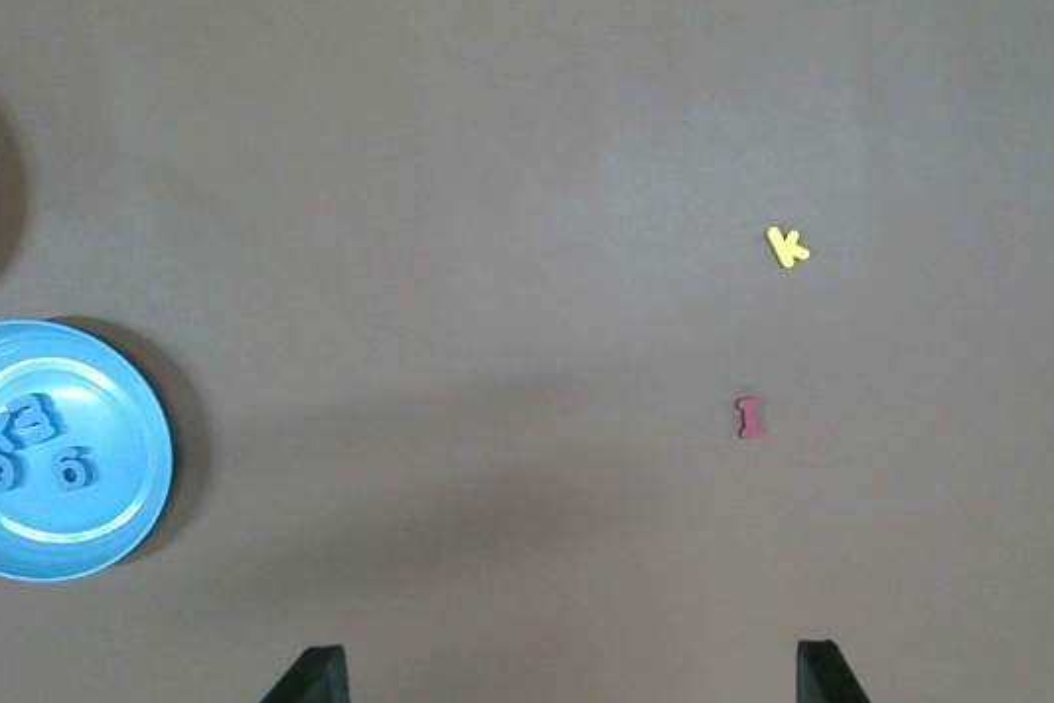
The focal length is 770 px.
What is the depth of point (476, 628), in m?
0.616
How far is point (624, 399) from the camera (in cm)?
59.7
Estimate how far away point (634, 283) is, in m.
0.587
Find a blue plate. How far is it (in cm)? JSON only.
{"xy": [77, 427], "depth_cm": 57.8}
